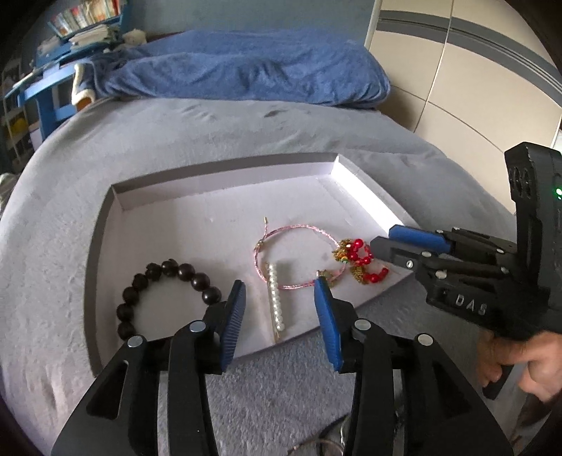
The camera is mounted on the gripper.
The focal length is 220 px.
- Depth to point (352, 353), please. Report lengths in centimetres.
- Roughly 6.6 cm.
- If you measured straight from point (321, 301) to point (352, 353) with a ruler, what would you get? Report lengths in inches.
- Roughly 1.5 in.
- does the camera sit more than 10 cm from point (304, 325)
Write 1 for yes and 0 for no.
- 1
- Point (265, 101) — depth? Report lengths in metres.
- Roughly 0.696 m.
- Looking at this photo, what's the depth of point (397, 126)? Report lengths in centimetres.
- Roughly 73.0 cm.
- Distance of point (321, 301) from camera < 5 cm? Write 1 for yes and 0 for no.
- 0
